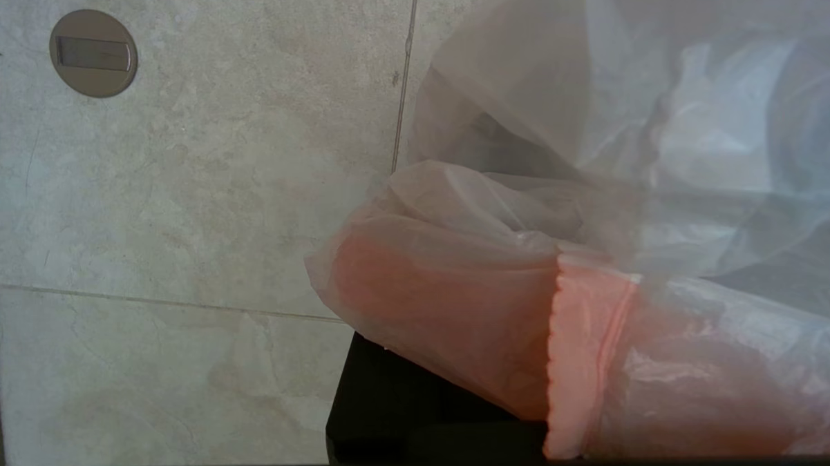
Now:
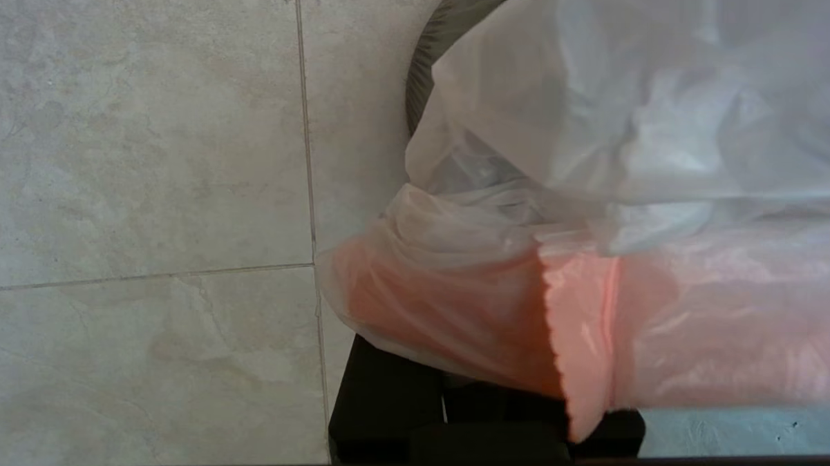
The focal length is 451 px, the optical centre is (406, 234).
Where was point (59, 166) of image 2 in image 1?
[172, 199]
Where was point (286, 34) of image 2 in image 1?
[388, 112]
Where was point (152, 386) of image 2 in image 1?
[203, 411]
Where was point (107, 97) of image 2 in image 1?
[225, 147]
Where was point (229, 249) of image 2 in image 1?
[299, 296]
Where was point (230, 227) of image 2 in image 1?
[304, 276]
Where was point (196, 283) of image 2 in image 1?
[263, 322]
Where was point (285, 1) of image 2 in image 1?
[392, 84]
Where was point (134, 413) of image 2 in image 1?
[181, 432]
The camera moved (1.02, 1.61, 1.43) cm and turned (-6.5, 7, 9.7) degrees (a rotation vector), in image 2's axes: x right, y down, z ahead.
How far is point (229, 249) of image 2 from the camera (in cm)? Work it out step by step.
Same point in image 1: (299, 296)
Lens distortion: small
With the camera's turn undone = (299, 296) rotated by (6.5, -7, -9.7) degrees = (249, 268)
Shift in x = 249 − 229 = 20 px
Pixels from centre = 249 − 406 = -157 px
Depth = (focal length × move right − pixels from centre × move ahead) ÷ shift = (451 × 1.02 − (-157) × 1.43) ÷ 20 = (460.02 − (-224.51)) ÷ 20 = 684.53 ÷ 20 = 34.2 cm
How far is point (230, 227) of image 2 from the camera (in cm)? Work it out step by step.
Same point in image 1: (304, 276)
Lens distortion: small
With the camera's turn undone = (304, 276) rotated by (6.5, -7, -9.7) degrees = (250, 247)
Shift in x = 250 − 230 = 20 px
Pixels from centre = 250 − 406 = -156 px
Depth = (focal length × move right − pixels from centre × move ahead) ÷ shift = (451 × 1.02 − (-156) × 1.43) ÷ 20 = (460.02 − (-223.08)) ÷ 20 = 683.1 ÷ 20 = 34.2 cm
